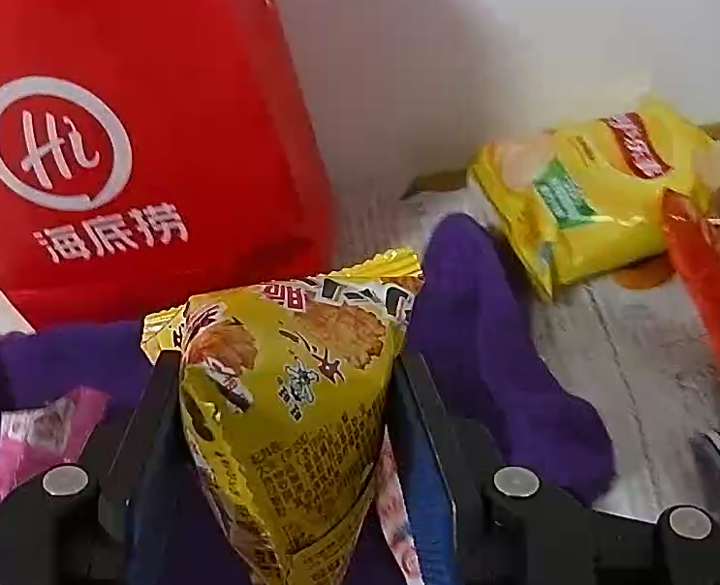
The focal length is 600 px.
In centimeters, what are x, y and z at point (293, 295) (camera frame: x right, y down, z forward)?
(-1.2, 0.1, 10.9)

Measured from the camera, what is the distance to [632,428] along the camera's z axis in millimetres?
284

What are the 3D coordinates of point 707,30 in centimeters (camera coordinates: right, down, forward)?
(27.8, -19.0, 37.3)

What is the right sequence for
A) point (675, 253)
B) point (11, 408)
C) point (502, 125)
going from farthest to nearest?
point (502, 125), point (11, 408), point (675, 253)

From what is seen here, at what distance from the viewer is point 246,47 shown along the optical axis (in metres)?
0.242

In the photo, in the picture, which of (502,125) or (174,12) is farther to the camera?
(502,125)

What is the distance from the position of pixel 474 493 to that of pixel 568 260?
0.872 ft

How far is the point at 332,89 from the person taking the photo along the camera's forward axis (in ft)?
1.283

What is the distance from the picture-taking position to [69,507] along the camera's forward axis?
0.223 ft

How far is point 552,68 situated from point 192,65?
26.9cm

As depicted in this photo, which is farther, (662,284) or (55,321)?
(55,321)

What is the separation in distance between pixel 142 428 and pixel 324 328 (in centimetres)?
3.6

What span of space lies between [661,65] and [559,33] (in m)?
0.098

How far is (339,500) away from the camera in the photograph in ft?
0.343

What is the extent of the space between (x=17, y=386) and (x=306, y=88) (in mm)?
283

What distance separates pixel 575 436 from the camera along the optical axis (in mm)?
244

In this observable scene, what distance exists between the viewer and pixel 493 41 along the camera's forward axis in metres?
0.374

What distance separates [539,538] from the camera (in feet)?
0.226

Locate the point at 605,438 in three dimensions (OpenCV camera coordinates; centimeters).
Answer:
(10.7, 6.5, 23.8)

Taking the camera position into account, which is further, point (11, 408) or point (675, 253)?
point (11, 408)

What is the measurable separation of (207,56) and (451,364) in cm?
20.0

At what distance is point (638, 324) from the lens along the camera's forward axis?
0.324 m

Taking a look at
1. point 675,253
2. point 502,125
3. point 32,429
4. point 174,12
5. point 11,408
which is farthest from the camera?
point 502,125
